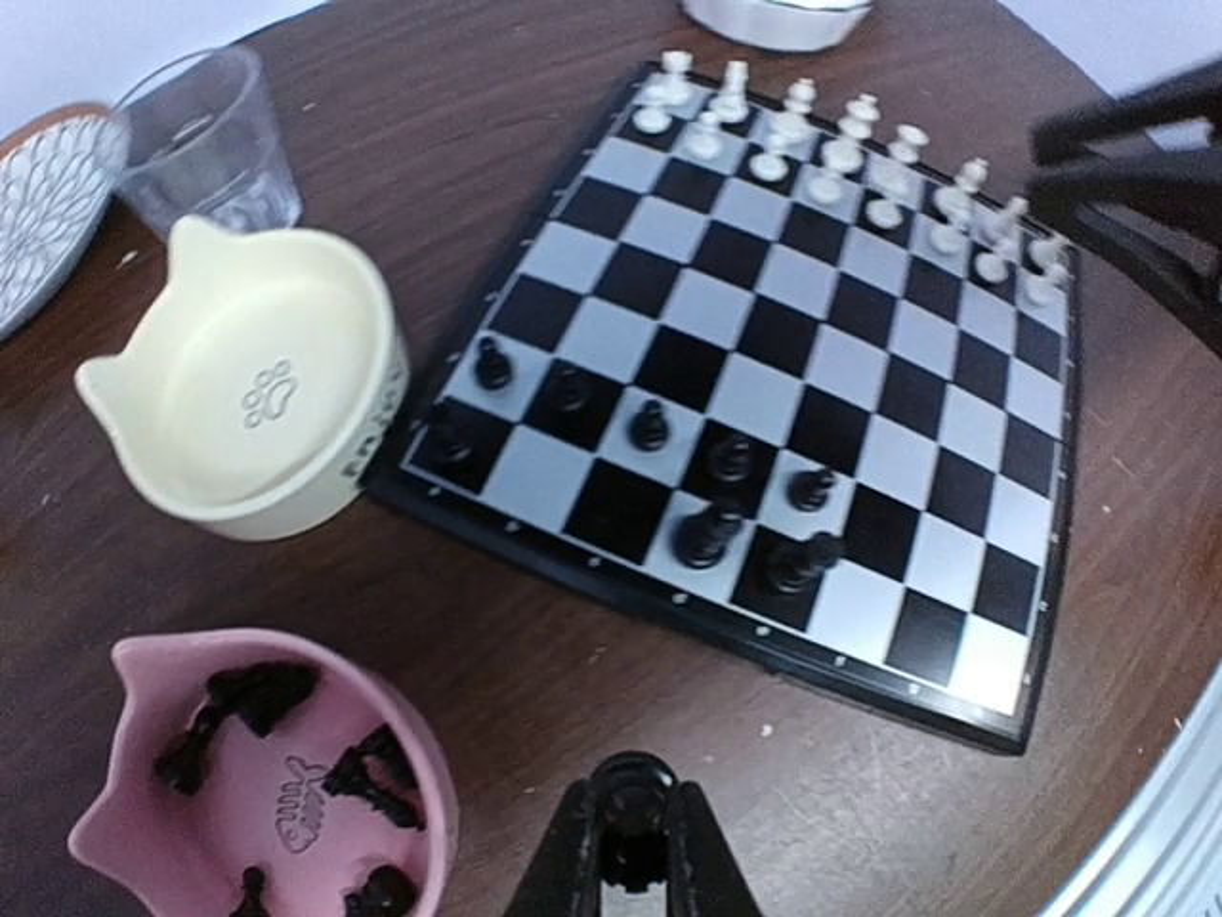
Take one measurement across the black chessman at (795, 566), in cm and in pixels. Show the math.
Real size ≈ 2.9 cm
Opposite edges: (765, 577), (843, 550)
Size in the image = √((843 − 765)² + (577 − 550)²) = 83 px
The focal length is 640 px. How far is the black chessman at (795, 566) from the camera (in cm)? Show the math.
Distance from the camera = focal length × real size ÷ size in the image = 640 × 2.9 ÷ 83 = 22.4 cm
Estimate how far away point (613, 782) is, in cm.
8.9
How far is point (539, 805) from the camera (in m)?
0.208
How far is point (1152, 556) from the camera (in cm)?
25.6
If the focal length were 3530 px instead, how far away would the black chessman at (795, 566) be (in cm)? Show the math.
Distance from the camera = focal length × real size ÷ size in the image = 3530 × 2.9 ÷ 83 = 123.3 cm
